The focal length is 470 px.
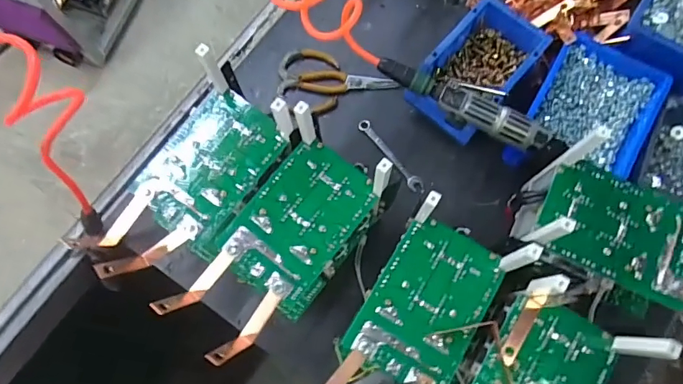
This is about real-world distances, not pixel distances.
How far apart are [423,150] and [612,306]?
306mm

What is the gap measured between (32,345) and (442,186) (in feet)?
2.09

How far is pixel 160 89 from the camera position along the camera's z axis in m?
0.72

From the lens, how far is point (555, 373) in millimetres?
467

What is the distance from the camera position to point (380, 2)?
0.74 m

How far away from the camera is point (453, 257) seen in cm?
50.1

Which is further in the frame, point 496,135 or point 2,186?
point 2,186

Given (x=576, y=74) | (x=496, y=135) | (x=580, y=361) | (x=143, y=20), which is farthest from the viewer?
(x=143, y=20)

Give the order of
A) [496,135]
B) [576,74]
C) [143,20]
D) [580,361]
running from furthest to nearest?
1. [143,20]
2. [576,74]
3. [496,135]
4. [580,361]

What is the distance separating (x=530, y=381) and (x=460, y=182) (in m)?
0.28

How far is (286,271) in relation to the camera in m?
0.50

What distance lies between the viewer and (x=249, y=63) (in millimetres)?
722

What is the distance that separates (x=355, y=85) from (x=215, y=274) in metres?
0.35

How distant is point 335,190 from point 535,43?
36.3cm

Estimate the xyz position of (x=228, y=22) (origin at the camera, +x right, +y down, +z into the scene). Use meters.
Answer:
(-0.181, -0.272, 0.751)

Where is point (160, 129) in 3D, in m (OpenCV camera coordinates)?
(-0.265, -0.091, 0.686)

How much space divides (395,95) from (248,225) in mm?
310

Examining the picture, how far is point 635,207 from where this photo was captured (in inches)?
19.97

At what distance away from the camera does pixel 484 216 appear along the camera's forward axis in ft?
2.10

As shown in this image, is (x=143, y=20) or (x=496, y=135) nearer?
(x=496, y=135)

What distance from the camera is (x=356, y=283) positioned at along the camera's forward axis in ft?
2.02

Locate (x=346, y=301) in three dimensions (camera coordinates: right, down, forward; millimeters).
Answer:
(7, 144, 615)
